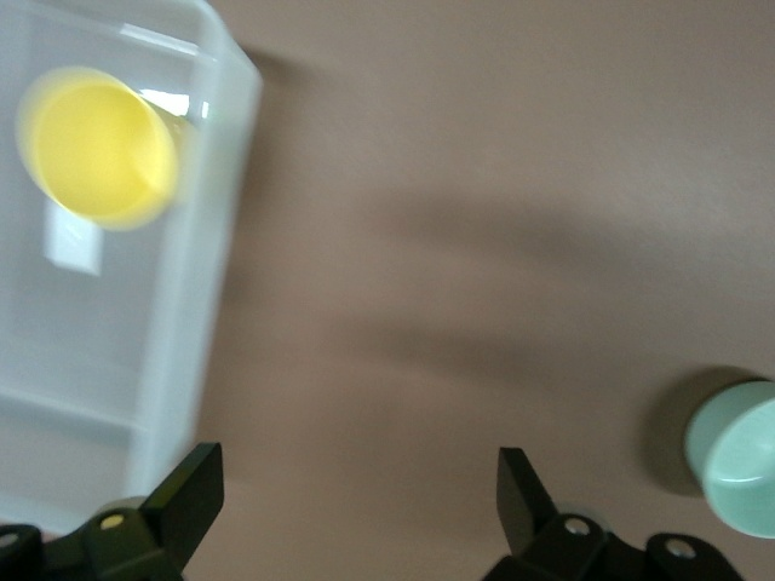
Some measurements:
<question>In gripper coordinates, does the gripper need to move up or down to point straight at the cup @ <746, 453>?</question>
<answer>down</answer>
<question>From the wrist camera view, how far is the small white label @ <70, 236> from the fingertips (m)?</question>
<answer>roughly 0.310 meters</answer>
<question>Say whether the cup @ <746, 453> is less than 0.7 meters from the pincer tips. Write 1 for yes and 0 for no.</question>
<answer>1</answer>
